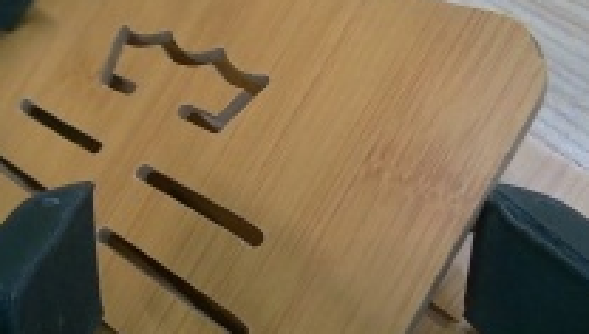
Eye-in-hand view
Compute the depth of the point at [77, 210] in camera coordinates.
A) 29 millimetres
B) 42 millimetres
C) 58 millimetres
D) 82 millimetres
D
what is distance of the point at [570, 114] to the camera
A) 55 millimetres
B) 146 millimetres
C) 90 millimetres
B
What distance separates the point at [176, 140] from the camera?
A) 197 millimetres
B) 120 millimetres
C) 45 millimetres
D) 73 millimetres
B
I'm trying to figure out if the point at [9, 182] or the point at [386, 35] is closer to the camera. Which?
A) the point at [386, 35]
B) the point at [9, 182]
A
how far away is the point at [9, 182] from the point at [145, 244]
A) 49 millimetres
B) 31 millimetres
C) 20 millimetres
A
